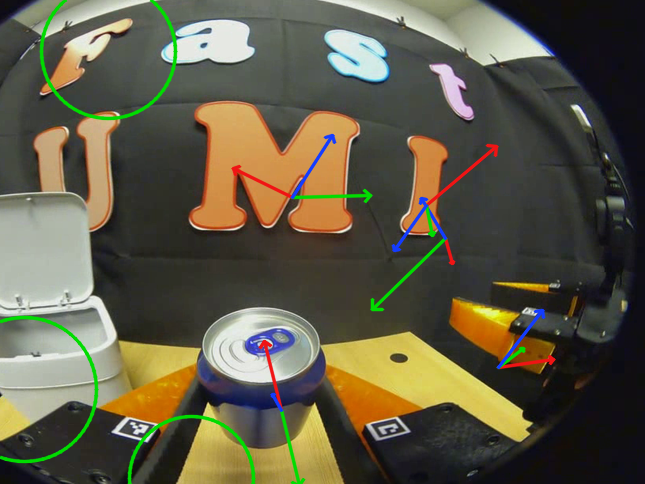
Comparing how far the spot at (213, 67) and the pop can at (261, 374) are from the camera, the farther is the spot at (213, 67).
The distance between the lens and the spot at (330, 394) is 0.103 m.
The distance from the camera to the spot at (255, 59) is 0.473 m.
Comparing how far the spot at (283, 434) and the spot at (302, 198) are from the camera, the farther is the spot at (302, 198).
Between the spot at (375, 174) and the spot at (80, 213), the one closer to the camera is the spot at (80, 213).
